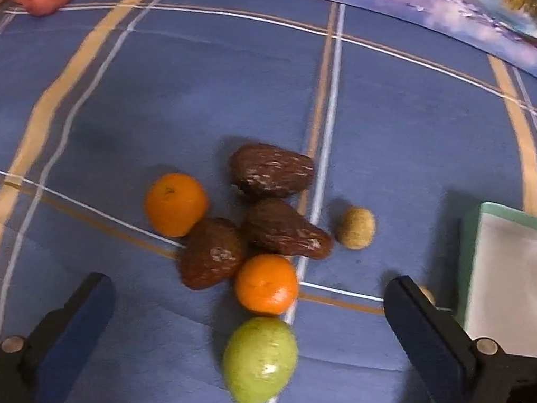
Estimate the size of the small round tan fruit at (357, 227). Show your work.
Physical size ≈ 2.7 cm
Edges: (347, 249), (366, 209)
Size in pixels = sqrt((366 - 347)^2 + (249 - 209)^2) = 44 px
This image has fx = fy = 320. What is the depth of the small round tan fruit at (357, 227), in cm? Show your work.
Distance = focal length * physical size / size in pixels = 320 * 2.7 / 44 = 19.6 cm
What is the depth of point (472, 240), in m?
0.17
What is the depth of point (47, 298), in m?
0.18
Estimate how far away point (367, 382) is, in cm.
16.0
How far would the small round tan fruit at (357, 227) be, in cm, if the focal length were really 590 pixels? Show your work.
Distance = focal length * physical size / size in pixels = 590 * 2.7 / 44 = 36.2 cm
